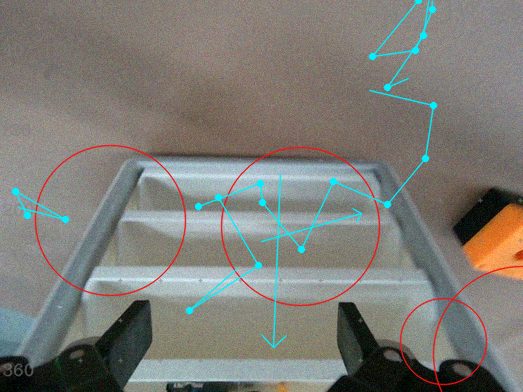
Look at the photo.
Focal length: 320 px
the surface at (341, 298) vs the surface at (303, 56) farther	The surface at (303, 56)
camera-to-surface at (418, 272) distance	23.8 cm
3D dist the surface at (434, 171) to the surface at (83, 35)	37.6 cm
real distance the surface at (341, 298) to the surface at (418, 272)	6.1 cm
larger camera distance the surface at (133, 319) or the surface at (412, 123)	The surface at (412, 123)
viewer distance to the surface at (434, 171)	35.5 cm
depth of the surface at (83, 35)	27.5 cm
